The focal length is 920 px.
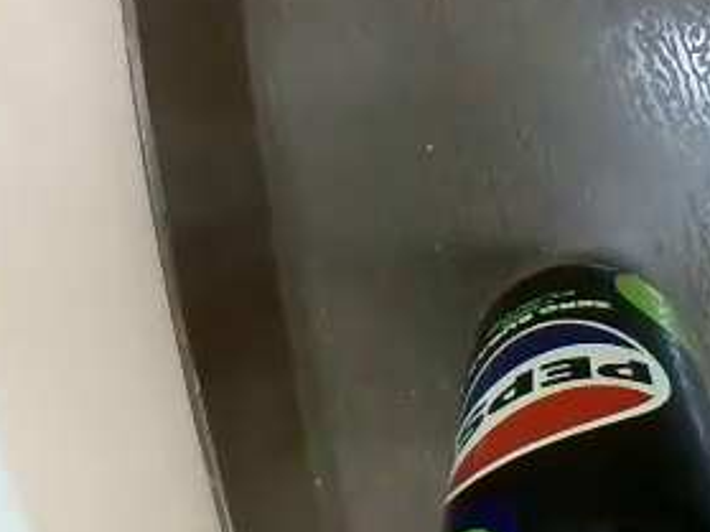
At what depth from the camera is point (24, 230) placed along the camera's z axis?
23.6 cm

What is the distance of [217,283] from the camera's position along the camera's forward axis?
214 millimetres

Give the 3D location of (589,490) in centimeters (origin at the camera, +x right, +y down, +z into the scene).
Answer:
(3.1, 3.0, 11.8)

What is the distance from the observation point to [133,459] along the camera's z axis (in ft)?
0.83

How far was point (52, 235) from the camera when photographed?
0.23m

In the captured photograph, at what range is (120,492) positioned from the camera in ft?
0.85

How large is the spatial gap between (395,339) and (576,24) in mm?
87

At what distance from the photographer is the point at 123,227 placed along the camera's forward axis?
23.0 cm

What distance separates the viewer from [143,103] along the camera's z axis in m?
0.19

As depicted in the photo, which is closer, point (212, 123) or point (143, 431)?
point (212, 123)

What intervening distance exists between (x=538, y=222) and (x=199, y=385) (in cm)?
8.7

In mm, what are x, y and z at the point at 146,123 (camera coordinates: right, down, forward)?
(-45, -30, 194)

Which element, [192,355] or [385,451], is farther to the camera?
[385,451]

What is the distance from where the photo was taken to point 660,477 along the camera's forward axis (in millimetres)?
122

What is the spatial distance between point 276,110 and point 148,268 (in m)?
0.05

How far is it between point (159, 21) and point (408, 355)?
0.10m

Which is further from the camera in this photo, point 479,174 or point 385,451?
point 385,451
